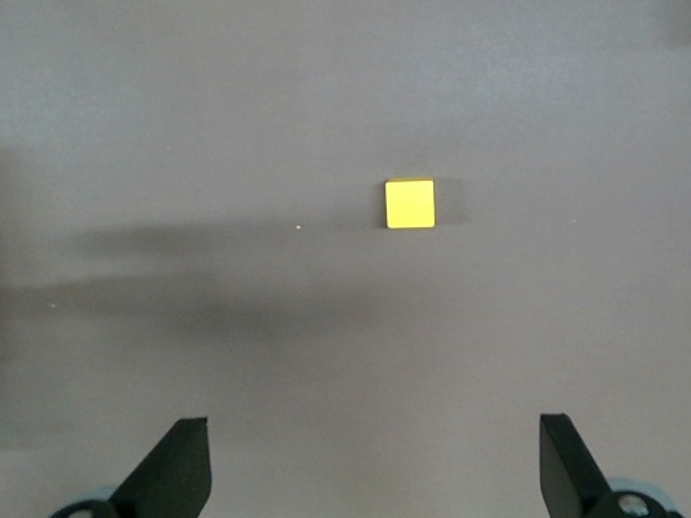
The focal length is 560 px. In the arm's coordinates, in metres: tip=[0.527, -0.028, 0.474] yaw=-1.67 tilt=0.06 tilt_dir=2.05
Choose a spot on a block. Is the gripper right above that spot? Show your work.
Block: at (412, 201)
Spot straight below the gripper: (418, 218)
Error right in the picture ≈ -0.007 m
Error up in the picture ≈ 0.017 m
Picture right, in the arm's axes = (cos(yaw), sin(yaw)) = (cos(-1.67), sin(-1.67)) = (-0.099, -0.995)
Picture up, in the arm's axes = (-sin(yaw), cos(yaw)) = (0.995, -0.099)
Move = error right × picture right + error up × picture up = -0.007 × (-0.099, -0.995) + 0.017 × (0.995, -0.099) = (0.018, 0.005) m
New position = tip + move = (0.527, -0.028) + (0.018, 0.005) = (0.545, -0.023) m
Distance to move = √(0.018² + 0.005²) = 0.019 m
Lined up (within 0.02 m)? 0.019 < 0.02, so yes
